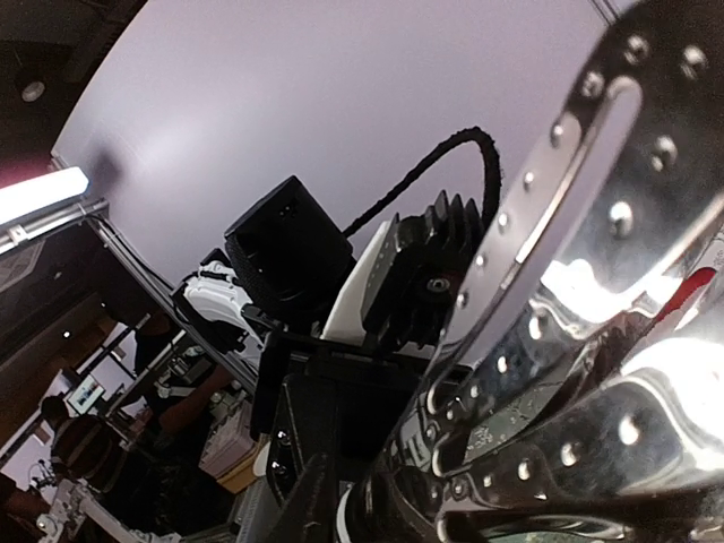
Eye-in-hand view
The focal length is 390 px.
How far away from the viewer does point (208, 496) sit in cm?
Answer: About 261 centimeters
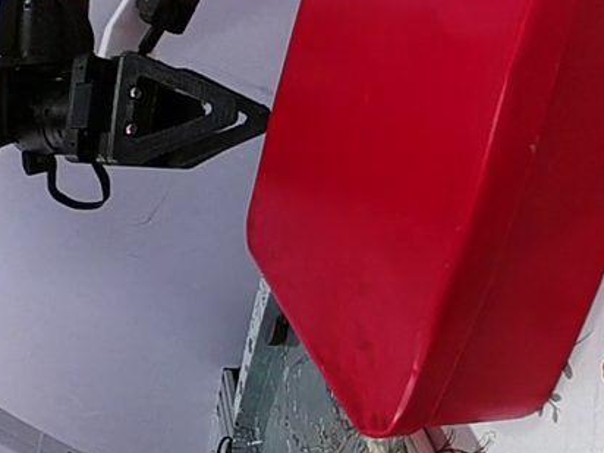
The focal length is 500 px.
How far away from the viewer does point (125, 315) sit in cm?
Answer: About 60 centimeters
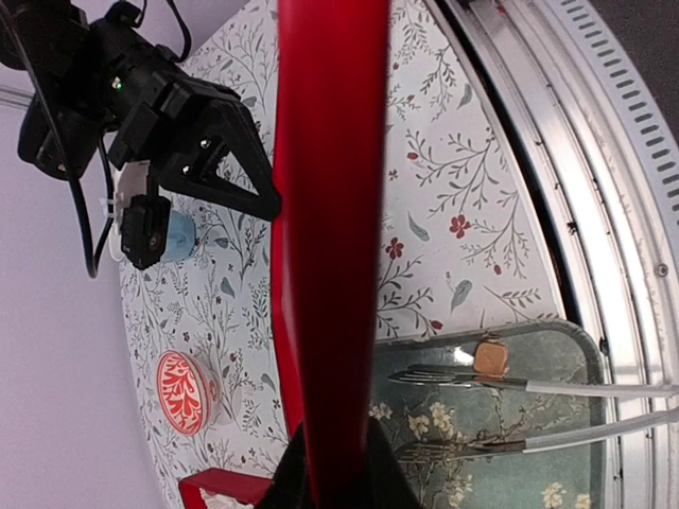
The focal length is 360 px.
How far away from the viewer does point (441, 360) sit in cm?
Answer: About 29 centimeters
